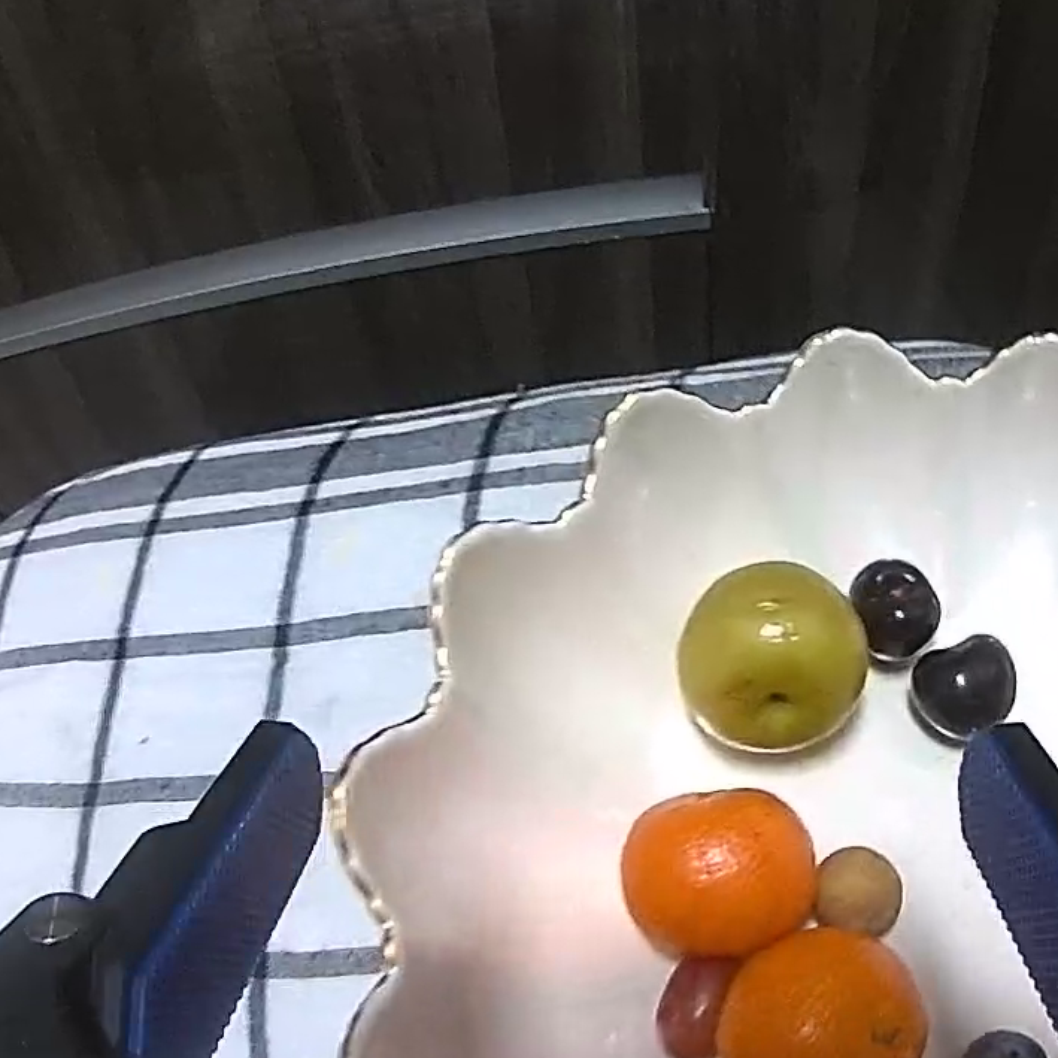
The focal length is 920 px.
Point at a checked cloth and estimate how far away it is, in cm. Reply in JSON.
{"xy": [66, 681], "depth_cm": 26.3}
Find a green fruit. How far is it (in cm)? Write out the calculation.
Location: (770, 654)
Edges: (772, 561), (772, 751)
Apparent size = 751 - 561 = 190 px
Actual size: about 4.8 cm
Depth = focal length * actual size / apparent size = 920 * 4.8 / 190 = 23.2 cm
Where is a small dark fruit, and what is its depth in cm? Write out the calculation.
Location: (894, 600)
Edges: (879, 559), (915, 656)
Apparent size = sqrt((915 - 879)^2 + (656 - 559)^2) = 103 px
Actual size: about 2.8 cm
Depth = focal length * actual size / apparent size = 920 * 2.8 / 103 = 25.0 cm
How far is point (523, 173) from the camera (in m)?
0.516
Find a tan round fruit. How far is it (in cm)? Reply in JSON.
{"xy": [854, 882], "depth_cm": 19.2}
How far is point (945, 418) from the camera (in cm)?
25.6
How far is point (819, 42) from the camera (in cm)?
47.6
